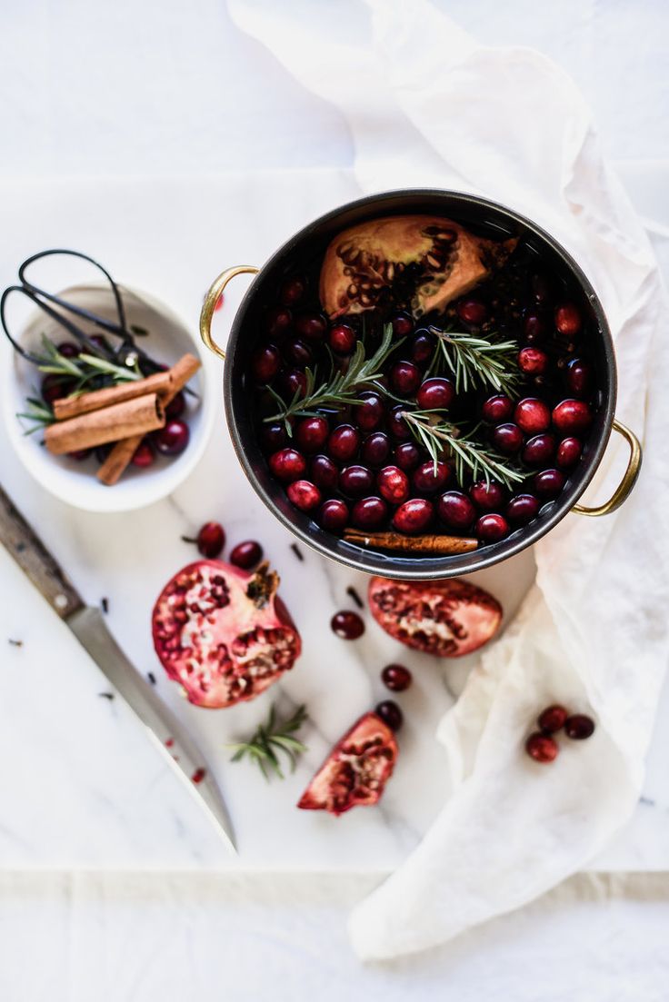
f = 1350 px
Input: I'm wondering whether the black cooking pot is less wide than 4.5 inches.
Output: no
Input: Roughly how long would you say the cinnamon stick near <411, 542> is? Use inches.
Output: 3.0
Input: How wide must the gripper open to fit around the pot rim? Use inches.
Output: 8.7
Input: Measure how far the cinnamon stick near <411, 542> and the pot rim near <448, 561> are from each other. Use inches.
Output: 1.0
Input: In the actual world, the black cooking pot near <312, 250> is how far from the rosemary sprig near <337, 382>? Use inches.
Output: 3.2
